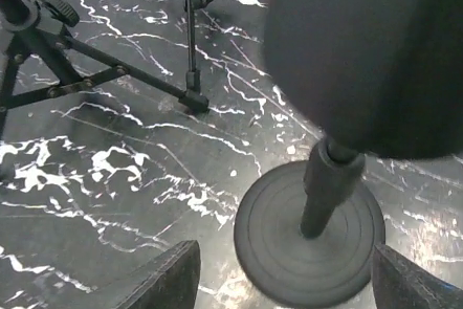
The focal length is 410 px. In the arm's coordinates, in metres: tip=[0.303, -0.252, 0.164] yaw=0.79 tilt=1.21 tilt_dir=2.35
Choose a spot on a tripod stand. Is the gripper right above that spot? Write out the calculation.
Tripod stand: at (36, 31)
Where the gripper would land: (277, 297)
Offset right in the picture ~ -0.155 m
Offset up in the picture ~ 0.149 m
Picture right, in the arm's axes = (cos(yaw), sin(yaw)) = (cos(0.79), sin(0.79)) = (0.704, 0.710)
Picture up, in the arm's axes = (-sin(yaw), cos(yaw)) = (-0.710, 0.704)
Move = offset right * picture right + offset up * picture up = -0.155 * (0.704, 0.710) + 0.149 * (-0.710, 0.704) = (-0.215, -0.005) m
Goal = tip + move = (0.303, -0.252) + (-0.215, -0.005) = (0.088, -0.257) m
Length of the move = sqrt((-0.215)**2 + (-0.005)**2) = 0.215 m
Lined up (within 0.02 m)? 0.215 >= 0.02, so no
